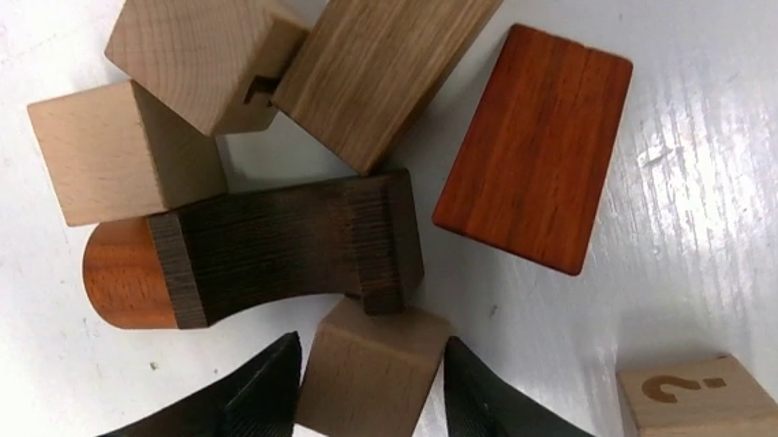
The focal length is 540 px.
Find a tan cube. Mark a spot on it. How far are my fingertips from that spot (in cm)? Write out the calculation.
Where the fingertips would meet: pixel (369, 348), depth ≈ 14.9 cm
Tan cube: pixel (122, 157), depth ≈ 12.3 cm
Forward = object depth - fingertip depth = 12.3 - 14.9 = -2.6 cm
Right of the fingertips ≈ -5.6 cm
Down from the fingertips ≈ -4.7 cm
Straight-line distance = sqrt(forward^2 + right^2 + down^2) = sqrt((-2.6)^2 + (-5.6)^2 + (-4.7)^2) = 7.8 cm
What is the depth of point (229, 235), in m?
0.134
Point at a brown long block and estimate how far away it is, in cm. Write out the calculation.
Position in the image: (522, 193)
Edges: (472, 122), (606, 170)
Size in the image = sqrt((606 - 472)^2 + (170 - 122)^2) = 142 px
Physical size ≈ 2.9 cm
Distance = focal length * physical size / size in the image = 540 * 2.9 / 142 = 11.0 cm
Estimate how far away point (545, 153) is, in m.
0.107
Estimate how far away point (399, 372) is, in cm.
12.8
